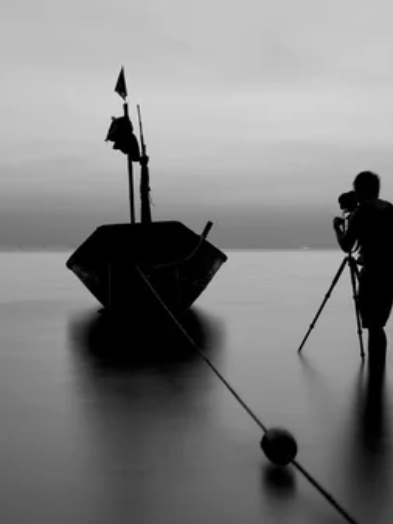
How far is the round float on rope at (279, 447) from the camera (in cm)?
435.9
